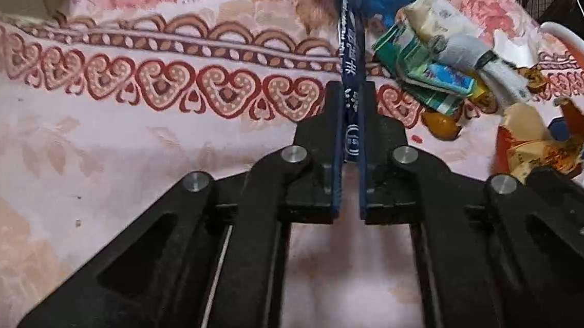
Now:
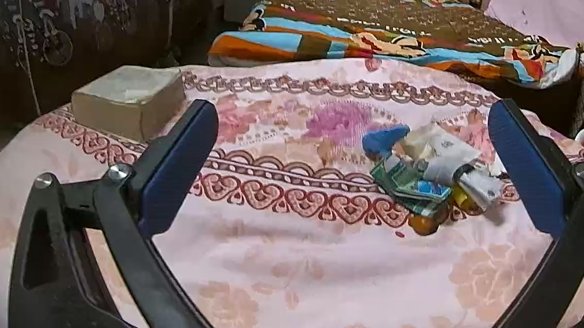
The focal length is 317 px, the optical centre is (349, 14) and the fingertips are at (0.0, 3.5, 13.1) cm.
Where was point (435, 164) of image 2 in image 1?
[456, 44]
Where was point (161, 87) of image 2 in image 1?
out of view
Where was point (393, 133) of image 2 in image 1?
out of view
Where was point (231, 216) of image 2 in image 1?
[194, 141]
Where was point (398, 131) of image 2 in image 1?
out of view
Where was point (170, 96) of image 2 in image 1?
out of view
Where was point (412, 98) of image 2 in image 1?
out of view
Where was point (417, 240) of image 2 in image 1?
[441, 150]
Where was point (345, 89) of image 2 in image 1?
out of view
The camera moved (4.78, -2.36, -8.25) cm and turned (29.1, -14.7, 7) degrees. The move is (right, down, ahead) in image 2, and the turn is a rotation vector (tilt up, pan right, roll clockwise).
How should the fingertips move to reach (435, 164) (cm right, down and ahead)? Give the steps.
Same point in image 1: (456, 44)
Lens distortion: noticeable, but triangulation still works here
Without the rotation = (456, 44) rotated by (-29.1, 14.7, -7) degrees = (612, 227)
Shift in x = 612 - 435 = 177 px
Pixels from centre = 612 - 349 = 263 px
Depth = (focal length × move right - pixels from centre × move ahead) / shift = (317 × 4.78 - 263 × (-8.25)) / 177 = (1515.26 - (-2169.75)) / 177 = 3685.01 / 177 = 20.8 cm
Right of the camera ≈ 6.3 cm
Down from the camera ≈ 11.0 cm
Offset = (right, down, depth) - fingertips = (6.3, 11.0, 20.8) - (0.0, 3.5, 13.1) = (6.3, 7.5, 7.7) cm
Between the fingers? no
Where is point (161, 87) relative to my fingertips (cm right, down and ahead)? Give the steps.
Same point in image 1: out of view, so can't triangulate
Depth by eye ≈ 28.0 cm
Right of the camera ≈ -19.5 cm
Down from the camera ≈ 7.5 cm
Offset = (right, down, depth) - fingertips = (-19.5, 7.5, 28.0) - (0.0, 3.5, 13.1) = (-19.5, 4.0, 14.9) cm
Between the fingers? no
